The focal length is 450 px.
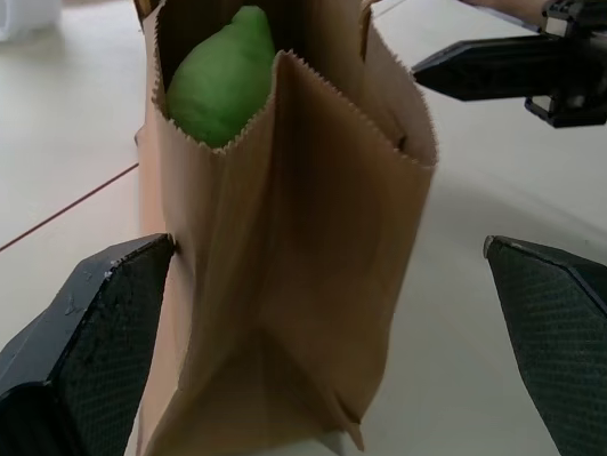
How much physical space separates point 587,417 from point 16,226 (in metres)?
0.255

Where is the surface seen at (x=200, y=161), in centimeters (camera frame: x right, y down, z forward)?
(-1.7, -1.1, 7.3)

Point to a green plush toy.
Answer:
[218,76]

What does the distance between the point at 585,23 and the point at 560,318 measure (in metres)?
0.196

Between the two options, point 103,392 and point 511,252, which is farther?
point 511,252

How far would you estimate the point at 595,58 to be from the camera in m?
0.213

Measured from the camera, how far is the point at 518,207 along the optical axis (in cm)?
33.2

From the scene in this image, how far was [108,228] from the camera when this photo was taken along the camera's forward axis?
0.793 ft

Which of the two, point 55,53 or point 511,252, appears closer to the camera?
point 511,252

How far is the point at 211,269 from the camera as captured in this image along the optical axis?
8.9 centimetres

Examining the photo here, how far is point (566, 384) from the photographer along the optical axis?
0.245ft

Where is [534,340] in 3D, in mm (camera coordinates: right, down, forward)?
(43, 21, 85)

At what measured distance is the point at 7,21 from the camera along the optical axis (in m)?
0.325

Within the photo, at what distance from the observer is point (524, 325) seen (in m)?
0.088

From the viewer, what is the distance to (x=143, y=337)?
0.078 metres

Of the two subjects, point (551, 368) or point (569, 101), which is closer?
point (551, 368)

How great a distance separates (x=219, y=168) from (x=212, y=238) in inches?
0.62

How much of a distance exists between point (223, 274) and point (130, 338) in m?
0.024
